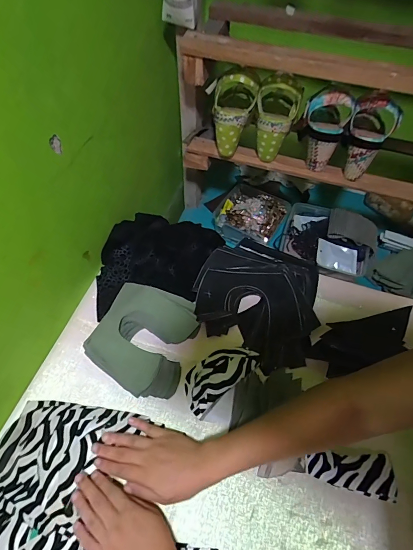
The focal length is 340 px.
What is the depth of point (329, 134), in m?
0.58
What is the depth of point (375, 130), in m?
0.57
